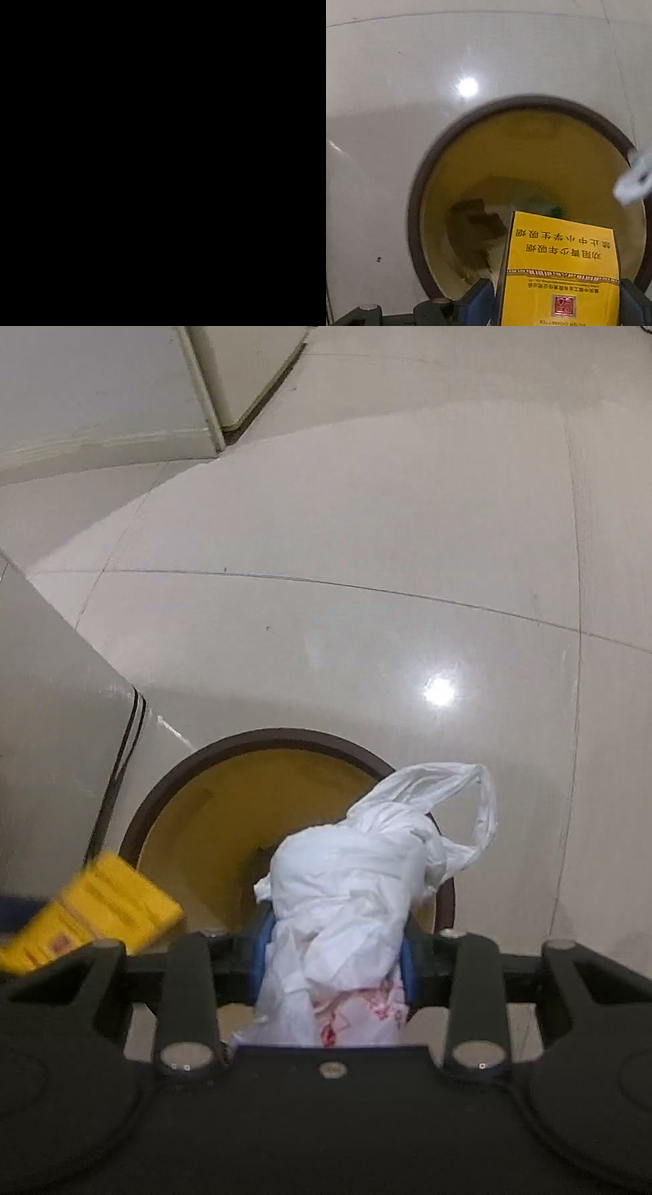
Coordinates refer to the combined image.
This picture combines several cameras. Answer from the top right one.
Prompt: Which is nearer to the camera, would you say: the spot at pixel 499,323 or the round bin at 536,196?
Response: The spot at pixel 499,323

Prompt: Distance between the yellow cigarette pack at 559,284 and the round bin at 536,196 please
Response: 41.4 cm

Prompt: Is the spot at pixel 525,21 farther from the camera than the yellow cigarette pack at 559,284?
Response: Yes

